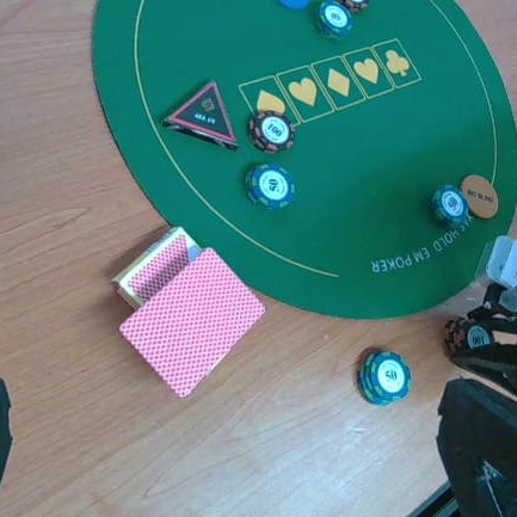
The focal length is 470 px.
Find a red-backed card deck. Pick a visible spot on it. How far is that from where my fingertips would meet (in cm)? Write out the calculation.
Where the fingertips would meet: pixel (224, 409), depth: about 9.5 cm
Red-backed card deck: pixel (190, 325), depth: about 32.4 cm
Forward = object depth - fingertip depth = 32.4 - 9.5 = 22.9 cm
Right of the fingertips: about -2.2 cm
Down from the fingertips: about 2.4 cm
Total distance = sqrt(forward^2 + right^2 + down^2) = sqrt(22.9^2 + (-2.2)^2 + 2.4^2) = 23.1 cm
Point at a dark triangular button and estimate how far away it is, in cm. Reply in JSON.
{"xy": [199, 118], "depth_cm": 39.9}
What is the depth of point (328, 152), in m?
0.45
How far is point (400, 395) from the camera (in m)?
0.38
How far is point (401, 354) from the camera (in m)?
0.41
